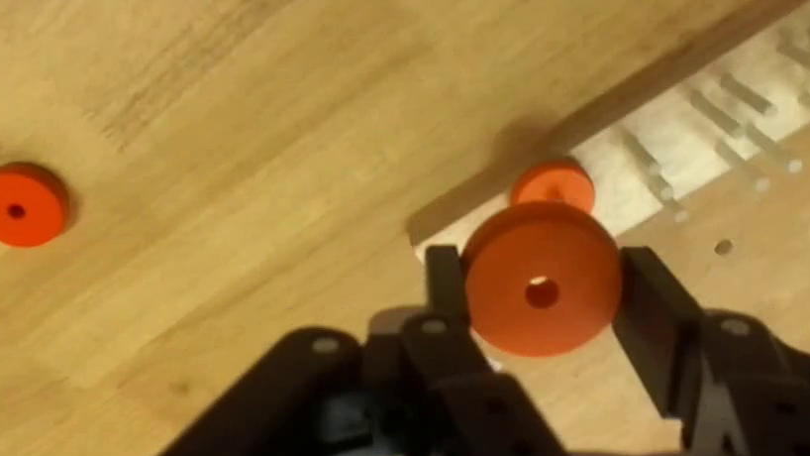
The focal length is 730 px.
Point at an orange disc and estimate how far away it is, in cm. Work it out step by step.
Location: (19, 192)
Opposite edges: (20, 164), (20, 246)
Size in pixels = 246 - 164 = 82 px
Real size ≈ 3.6 cm
Depth = focal length × real size / size in pixels = 730 × 3.6 / 82 = 32.0 cm
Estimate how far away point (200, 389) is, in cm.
37.2
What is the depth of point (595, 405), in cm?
41.1
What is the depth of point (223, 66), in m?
0.29
